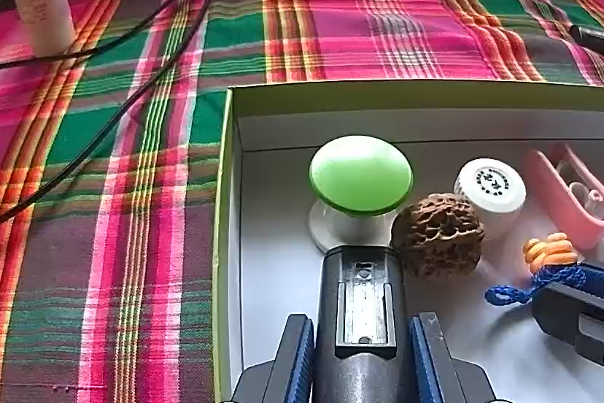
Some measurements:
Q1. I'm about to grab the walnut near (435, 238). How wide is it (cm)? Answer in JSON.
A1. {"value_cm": 3.0}

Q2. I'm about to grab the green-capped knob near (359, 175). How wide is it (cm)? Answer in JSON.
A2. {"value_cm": 3.3}

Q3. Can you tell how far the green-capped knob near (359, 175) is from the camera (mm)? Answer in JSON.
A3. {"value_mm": 143}

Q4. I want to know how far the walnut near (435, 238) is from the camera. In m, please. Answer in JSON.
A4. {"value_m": 0.139}

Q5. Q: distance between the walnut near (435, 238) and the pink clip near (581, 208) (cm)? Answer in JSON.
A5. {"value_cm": 6.7}

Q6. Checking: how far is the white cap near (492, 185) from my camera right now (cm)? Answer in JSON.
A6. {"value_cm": 16.1}

